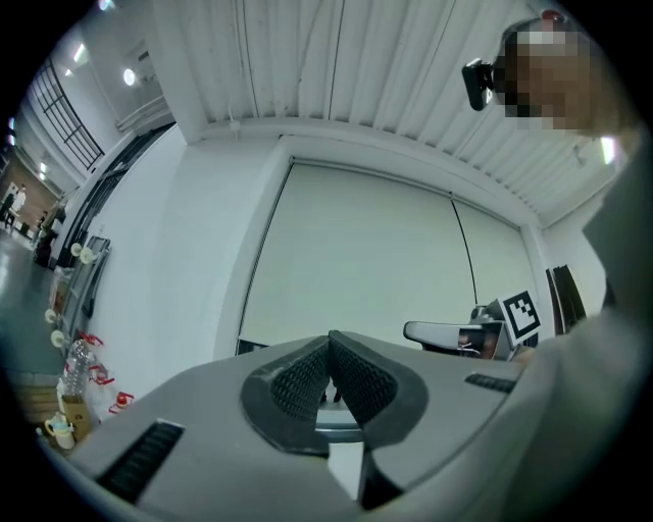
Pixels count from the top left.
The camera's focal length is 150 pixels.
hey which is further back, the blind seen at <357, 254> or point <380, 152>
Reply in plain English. Farther: point <380, 152>
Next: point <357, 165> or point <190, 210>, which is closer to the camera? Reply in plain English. Point <190, 210>, I think.
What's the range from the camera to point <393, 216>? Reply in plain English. Somewhere near 107.9cm.
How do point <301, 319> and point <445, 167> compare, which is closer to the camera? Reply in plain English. The nearer one is point <301, 319>.
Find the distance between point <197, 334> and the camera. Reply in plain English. It's about 53.9cm away.
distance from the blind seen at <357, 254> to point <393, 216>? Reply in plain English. Around 44.5cm.
